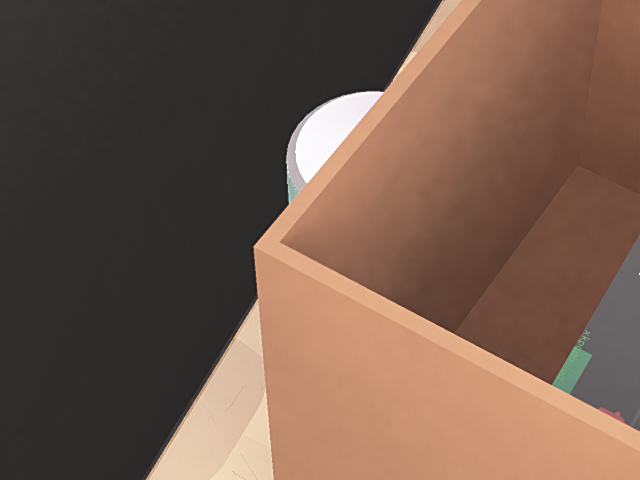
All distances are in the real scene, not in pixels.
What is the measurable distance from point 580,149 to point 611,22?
93 millimetres

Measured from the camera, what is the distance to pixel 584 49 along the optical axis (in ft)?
2.623

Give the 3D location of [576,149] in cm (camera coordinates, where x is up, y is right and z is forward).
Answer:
(4.4, 12.5, 86.7)

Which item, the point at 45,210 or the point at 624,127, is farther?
the point at 45,210

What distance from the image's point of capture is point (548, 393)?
551 mm

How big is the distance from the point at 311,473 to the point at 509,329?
172mm

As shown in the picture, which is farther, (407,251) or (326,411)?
(407,251)

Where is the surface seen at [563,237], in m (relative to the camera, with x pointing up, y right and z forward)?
(0.001, 0.117, 0.856)

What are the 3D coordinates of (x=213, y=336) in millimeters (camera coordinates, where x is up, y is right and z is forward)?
(-104, -114, 1907)

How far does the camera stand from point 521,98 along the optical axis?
750 millimetres

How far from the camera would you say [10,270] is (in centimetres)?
139.5

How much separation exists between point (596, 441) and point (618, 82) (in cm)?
31.0

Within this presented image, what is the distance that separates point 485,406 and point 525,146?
23.8cm

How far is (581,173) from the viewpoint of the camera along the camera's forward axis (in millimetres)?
880

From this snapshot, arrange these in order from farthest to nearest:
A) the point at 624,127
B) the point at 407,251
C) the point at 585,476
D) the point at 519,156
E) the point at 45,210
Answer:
1. the point at 45,210
2. the point at 624,127
3. the point at 519,156
4. the point at 407,251
5. the point at 585,476

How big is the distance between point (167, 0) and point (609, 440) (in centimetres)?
100.5

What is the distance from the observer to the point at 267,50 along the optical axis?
1.751 meters

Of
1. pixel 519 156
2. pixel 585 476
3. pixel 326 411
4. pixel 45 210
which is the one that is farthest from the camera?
pixel 45 210

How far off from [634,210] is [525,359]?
104mm

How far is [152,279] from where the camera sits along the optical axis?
1683 mm

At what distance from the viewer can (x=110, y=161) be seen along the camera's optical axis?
149.8 centimetres

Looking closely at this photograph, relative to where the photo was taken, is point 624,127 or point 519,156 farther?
point 624,127

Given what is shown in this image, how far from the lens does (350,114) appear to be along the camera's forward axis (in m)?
0.765
